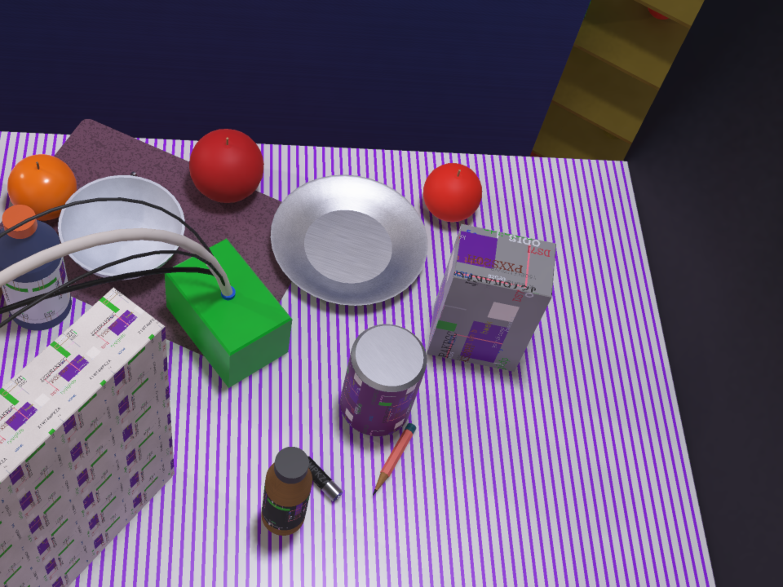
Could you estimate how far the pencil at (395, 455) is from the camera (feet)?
around 3.7 feet
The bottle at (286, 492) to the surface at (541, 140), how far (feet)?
around 5.1 feet
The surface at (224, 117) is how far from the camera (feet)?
around 5.7 feet
